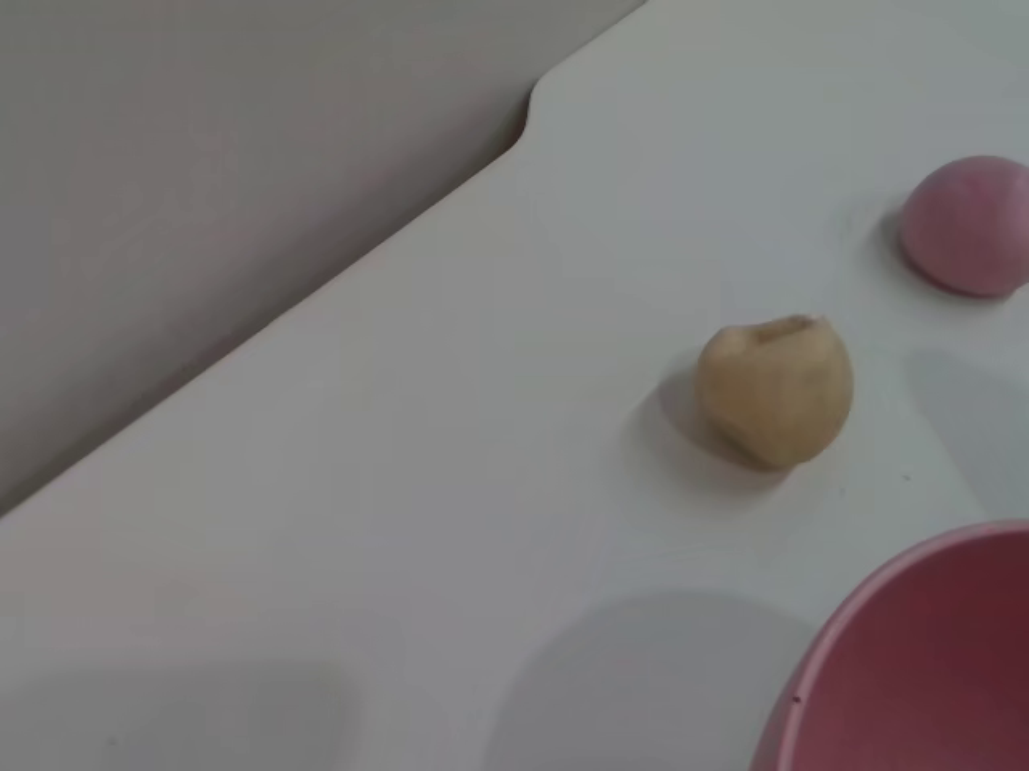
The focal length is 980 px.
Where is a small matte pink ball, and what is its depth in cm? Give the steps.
Position in the image: (968, 224)
Edges: (958, 159), (958, 294)
Size in pixels = 294 − 159 = 135 px
Actual size ≈ 6.0 cm
Distance = focal length × actual size / size in pixels = 980 × 6.0 / 135 = 43.6 cm
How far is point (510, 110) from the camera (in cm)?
50.0
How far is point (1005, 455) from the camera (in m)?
0.392
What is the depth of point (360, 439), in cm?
36.7
